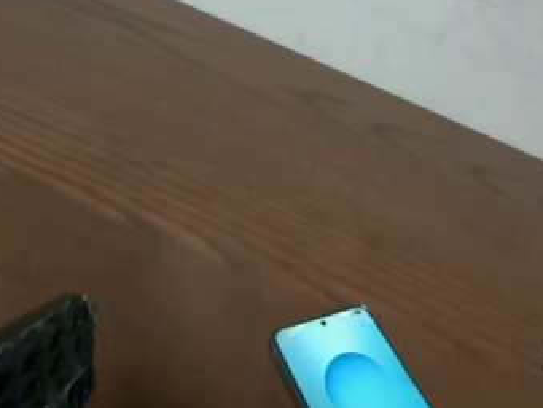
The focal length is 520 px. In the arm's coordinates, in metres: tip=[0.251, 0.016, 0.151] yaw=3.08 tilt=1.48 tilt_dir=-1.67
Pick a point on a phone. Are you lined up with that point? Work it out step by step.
Phone: at (354, 389)
Where the gripper would land, going straight down: below the picture
Offset right in the picture ≈ 0.083 m
Offset up in the picture ≈ 0.099 m
Picture right, in the arm's axes = (cos(yaw), sin(yaw)) = (cos(3.08), sin(3.08)) = (-0.998, 0.062)
Picture up, in the arm's axes = (-sin(yaw), cos(yaw)) = (-0.062, -0.998)
Move = offset right × picture right + offset up × picture up = 0.083 × (-0.998, 0.062) + 0.099 × (-0.062, -0.998) = (-0.089, -0.094) m
New position = tip + move = (0.251, 0.016) + (-0.089, -0.094) = (0.162, -0.078) m
Distance to move = √((-0.089)² + (-0.094)²) = 0.129 m
Lined up (within 0.02 m)? 0.129 ≥ 0.02, so no
